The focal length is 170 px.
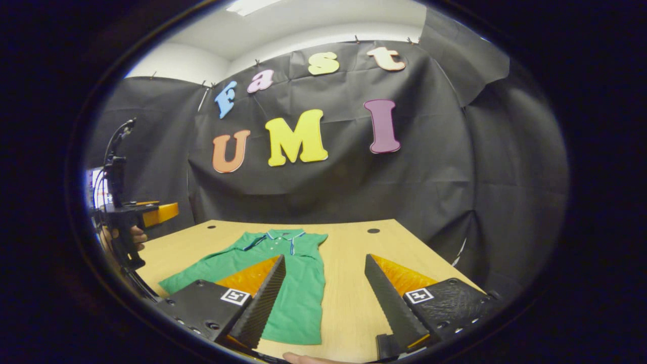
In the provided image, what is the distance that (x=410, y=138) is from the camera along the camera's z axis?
673 mm

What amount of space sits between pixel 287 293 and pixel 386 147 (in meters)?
0.751

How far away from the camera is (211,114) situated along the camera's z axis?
952 mm

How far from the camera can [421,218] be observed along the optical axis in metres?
0.672

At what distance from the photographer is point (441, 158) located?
0.611 meters

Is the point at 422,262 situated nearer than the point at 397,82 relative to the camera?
Yes

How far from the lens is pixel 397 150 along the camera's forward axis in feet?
2.310

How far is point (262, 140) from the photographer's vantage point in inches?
34.36

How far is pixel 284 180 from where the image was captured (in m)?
0.846

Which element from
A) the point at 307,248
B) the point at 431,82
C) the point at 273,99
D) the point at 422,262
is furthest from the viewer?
the point at 273,99

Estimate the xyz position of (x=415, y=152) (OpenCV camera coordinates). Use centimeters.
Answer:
(43.3, -18.5, 67.5)

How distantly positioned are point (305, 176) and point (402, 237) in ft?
1.830

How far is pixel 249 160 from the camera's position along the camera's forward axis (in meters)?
0.878

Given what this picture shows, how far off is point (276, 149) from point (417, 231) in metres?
0.894

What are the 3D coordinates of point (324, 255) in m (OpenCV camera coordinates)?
(-0.003, 0.251, 0.474)

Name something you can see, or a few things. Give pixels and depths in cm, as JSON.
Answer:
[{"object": "shirt", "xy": [293, 283], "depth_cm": 32.8}]

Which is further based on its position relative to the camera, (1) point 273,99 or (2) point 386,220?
(1) point 273,99

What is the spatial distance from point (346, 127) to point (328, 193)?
388 millimetres
